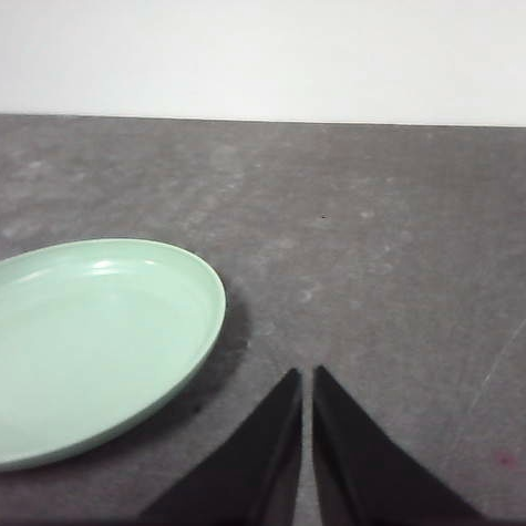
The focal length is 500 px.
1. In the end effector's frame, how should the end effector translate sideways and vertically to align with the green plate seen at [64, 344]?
6.0 inches to the left, then 3.6 inches down
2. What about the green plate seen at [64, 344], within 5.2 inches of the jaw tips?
no
